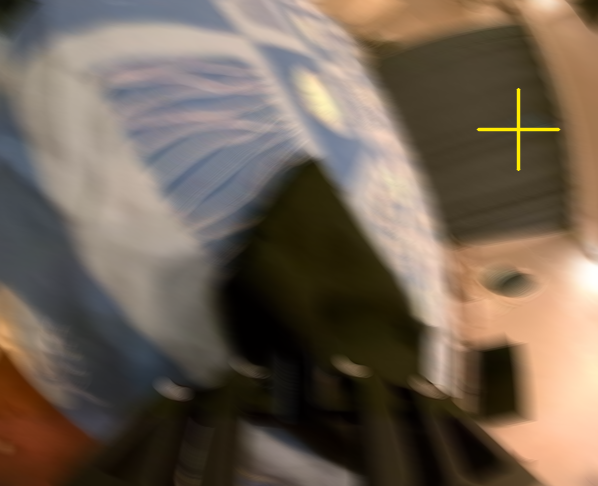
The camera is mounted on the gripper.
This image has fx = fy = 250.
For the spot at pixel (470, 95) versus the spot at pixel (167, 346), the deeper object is the spot at pixel (470, 95).
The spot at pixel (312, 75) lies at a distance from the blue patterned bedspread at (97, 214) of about 377 mm.
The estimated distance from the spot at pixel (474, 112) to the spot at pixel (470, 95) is 206 mm.
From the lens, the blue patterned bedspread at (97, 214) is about 73 mm away.
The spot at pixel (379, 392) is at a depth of 60 mm.
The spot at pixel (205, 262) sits 111 mm from the camera.
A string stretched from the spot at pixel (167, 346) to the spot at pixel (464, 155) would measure 3273 mm.
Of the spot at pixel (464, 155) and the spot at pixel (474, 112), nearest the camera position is the spot at pixel (474, 112).
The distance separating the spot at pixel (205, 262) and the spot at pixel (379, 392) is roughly 92 mm.
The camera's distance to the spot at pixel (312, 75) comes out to 331 mm.
